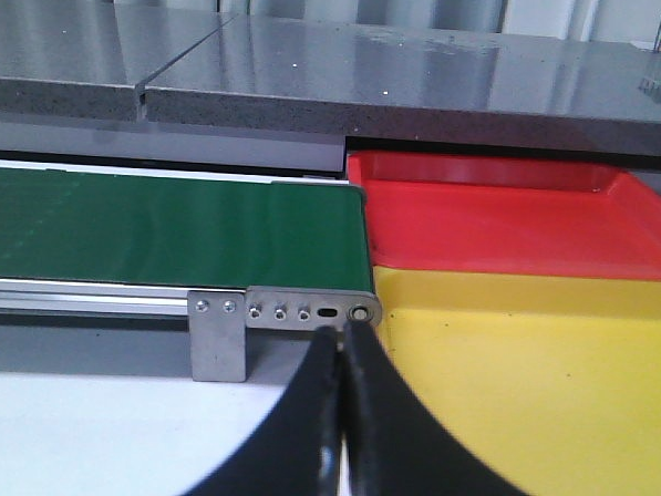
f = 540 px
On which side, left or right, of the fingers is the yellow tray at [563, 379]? right
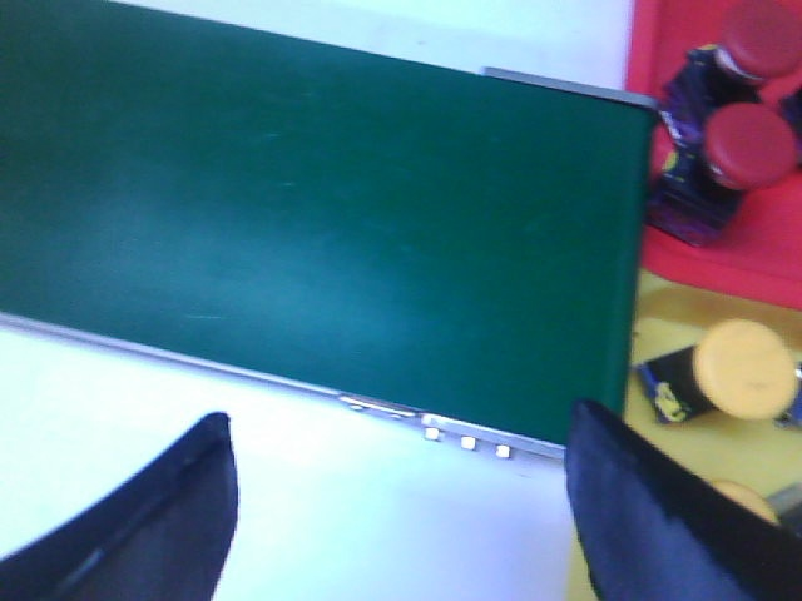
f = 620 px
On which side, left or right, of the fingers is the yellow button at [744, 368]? right
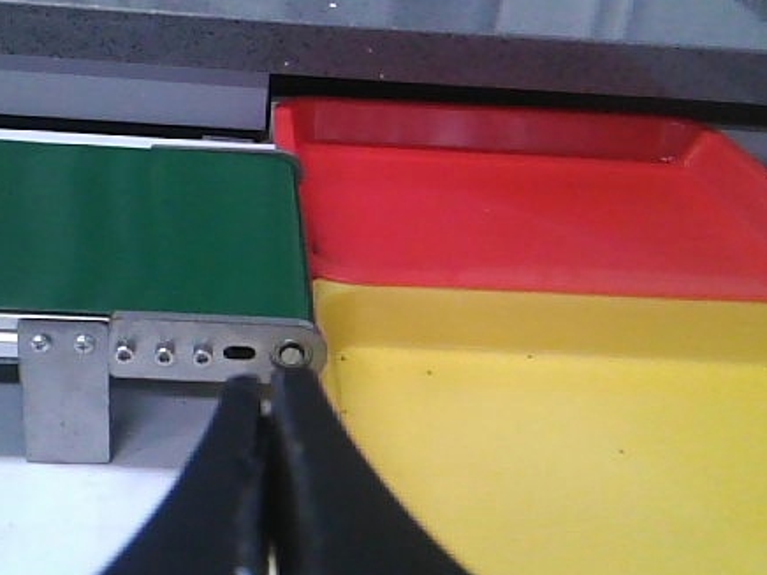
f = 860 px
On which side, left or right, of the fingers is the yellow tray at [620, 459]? right
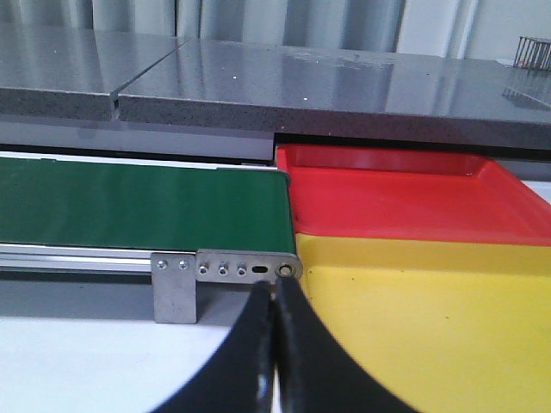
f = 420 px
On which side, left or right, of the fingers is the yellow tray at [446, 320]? right
